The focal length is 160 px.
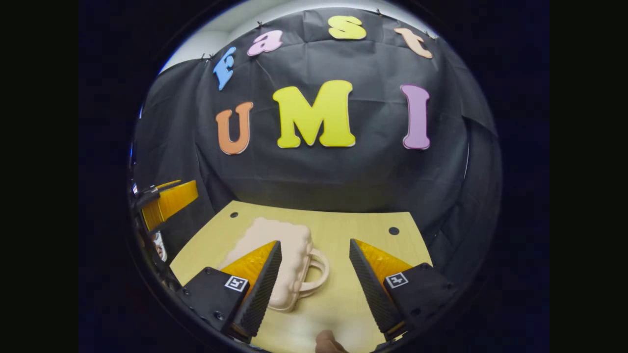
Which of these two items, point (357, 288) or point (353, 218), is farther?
point (353, 218)

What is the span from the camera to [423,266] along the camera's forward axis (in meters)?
0.075

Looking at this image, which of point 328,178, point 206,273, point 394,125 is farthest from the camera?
point 328,178

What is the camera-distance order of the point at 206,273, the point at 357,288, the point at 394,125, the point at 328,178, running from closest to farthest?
the point at 206,273 → the point at 357,288 → the point at 394,125 → the point at 328,178

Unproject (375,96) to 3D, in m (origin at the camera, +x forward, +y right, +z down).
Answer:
(0.516, 0.258, -0.441)

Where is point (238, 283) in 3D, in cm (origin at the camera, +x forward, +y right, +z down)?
(7.1, -4.2, 6.0)

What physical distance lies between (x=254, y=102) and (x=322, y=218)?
71.8 centimetres

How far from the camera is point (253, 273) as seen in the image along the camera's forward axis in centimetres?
9.1

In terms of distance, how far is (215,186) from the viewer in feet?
2.975

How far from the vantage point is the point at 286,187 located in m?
0.800

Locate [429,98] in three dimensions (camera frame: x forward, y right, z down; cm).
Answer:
(44.5, 51.3, -45.8)

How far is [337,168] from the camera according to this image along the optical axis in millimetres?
707

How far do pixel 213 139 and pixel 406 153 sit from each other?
39.40 inches

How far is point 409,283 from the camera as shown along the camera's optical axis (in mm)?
64

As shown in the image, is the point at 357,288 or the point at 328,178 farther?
the point at 328,178

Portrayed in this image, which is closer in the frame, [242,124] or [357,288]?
[357,288]

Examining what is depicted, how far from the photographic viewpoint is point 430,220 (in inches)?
28.93

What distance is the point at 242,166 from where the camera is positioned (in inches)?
31.22

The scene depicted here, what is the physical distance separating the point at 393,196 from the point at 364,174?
0.638 feet

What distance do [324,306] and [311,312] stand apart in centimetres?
4.5

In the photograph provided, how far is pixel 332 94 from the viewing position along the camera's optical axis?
0.556 metres

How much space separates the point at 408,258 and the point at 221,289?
622 mm

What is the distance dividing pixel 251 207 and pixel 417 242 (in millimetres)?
859
